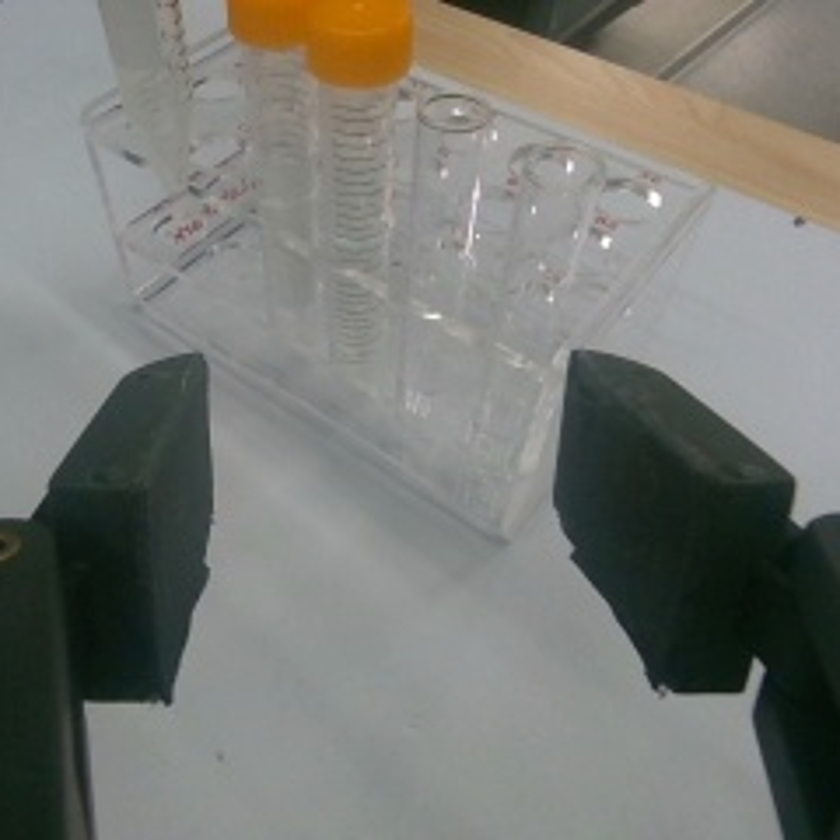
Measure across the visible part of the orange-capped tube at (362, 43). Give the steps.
Real span ≈ 1.9 cm
Endpoints: (309, 43), (411, 43)
Span in the image = 411 - 309 = 102 px
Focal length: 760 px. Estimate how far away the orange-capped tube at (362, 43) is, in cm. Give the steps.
Depth = focal length · real span / span in the image = 760 · 1.9 / 102 = 14.2 cm
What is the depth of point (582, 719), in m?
0.183
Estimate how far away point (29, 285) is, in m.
0.277
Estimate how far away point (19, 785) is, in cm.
4.8
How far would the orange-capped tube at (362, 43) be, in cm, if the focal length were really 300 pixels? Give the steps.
Depth = focal length · real span / span in the image = 300 · 1.9 / 102 = 5.6 cm
